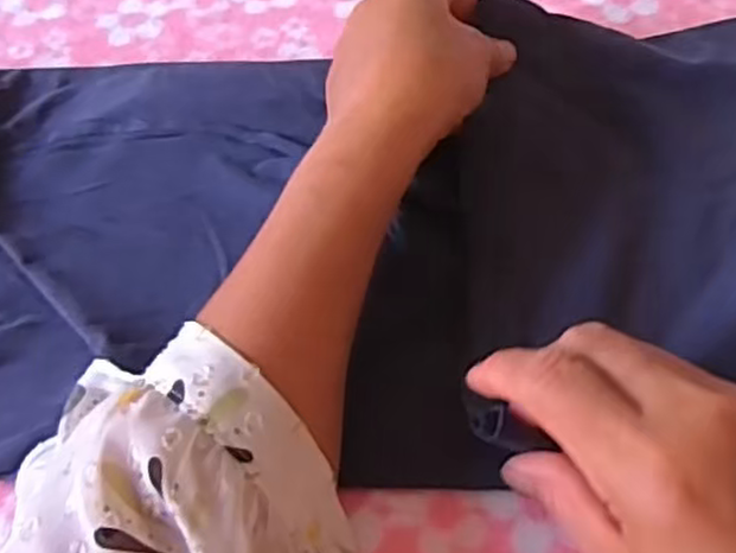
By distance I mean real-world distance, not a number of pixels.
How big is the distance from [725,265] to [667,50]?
0.131 metres

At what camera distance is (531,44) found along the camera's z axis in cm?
42.3

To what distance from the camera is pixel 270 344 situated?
0.287 m

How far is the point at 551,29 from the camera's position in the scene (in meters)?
0.427

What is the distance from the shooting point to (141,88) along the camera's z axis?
0.446 m

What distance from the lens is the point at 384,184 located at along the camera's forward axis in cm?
31.2

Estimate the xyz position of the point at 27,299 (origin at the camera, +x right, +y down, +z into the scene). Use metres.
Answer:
(-0.155, 0.010, 0.376)

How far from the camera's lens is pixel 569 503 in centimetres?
27.5

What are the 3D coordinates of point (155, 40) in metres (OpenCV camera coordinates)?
(-0.128, -0.142, 0.485)

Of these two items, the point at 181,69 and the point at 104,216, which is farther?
the point at 181,69

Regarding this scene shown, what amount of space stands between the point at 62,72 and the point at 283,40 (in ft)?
0.424

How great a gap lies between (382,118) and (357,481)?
0.461 feet

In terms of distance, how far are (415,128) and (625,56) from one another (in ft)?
0.526

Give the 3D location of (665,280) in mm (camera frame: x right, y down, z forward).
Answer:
(124, 1, 347)

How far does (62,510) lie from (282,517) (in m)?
0.070

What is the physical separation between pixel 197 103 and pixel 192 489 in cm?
24.0

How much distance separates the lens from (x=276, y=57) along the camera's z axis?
469 mm

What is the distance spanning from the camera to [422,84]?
1.061 feet

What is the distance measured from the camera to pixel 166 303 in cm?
37.2
